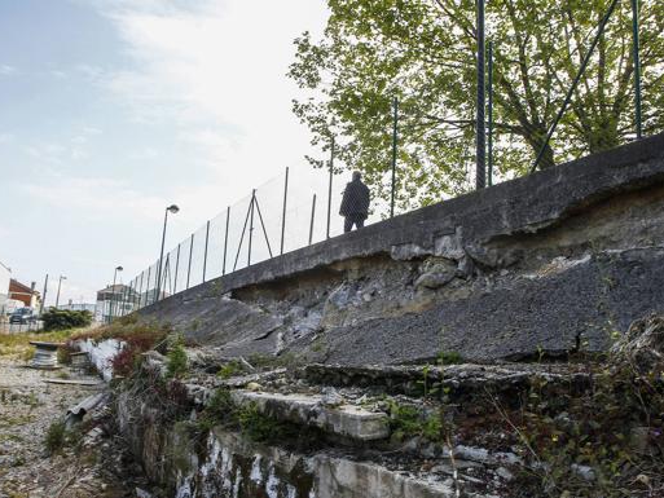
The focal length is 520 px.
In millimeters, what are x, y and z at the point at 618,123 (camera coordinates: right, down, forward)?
(4642, -2037, 8495)

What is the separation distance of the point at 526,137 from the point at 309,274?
7156 mm

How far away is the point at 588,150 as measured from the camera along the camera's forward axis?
984 cm

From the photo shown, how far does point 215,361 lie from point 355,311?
1499mm

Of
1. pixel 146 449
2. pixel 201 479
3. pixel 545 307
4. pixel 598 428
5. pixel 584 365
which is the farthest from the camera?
pixel 146 449

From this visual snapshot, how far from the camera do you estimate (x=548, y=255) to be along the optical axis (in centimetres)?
339

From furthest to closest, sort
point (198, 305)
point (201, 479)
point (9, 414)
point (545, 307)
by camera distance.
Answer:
point (198, 305)
point (9, 414)
point (201, 479)
point (545, 307)

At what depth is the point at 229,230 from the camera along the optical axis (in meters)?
12.0

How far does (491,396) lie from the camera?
85.9 inches

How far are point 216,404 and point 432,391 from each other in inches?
69.2

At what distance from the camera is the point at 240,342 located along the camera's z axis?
5.89m

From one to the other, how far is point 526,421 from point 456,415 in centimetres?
34

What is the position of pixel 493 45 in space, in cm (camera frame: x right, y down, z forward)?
(360, -452, 1163)

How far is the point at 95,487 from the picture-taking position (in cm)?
458

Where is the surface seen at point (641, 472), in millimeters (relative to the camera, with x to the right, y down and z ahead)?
(951, 688, 1609)

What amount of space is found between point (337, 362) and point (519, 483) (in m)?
2.20

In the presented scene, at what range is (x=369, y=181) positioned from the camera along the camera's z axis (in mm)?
12738

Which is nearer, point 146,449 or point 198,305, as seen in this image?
point 146,449

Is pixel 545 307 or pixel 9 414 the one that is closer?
pixel 545 307

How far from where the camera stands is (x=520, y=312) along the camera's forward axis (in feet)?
10.0

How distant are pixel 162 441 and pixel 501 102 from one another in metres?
9.65

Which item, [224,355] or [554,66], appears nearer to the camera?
[224,355]

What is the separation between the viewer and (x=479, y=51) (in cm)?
451
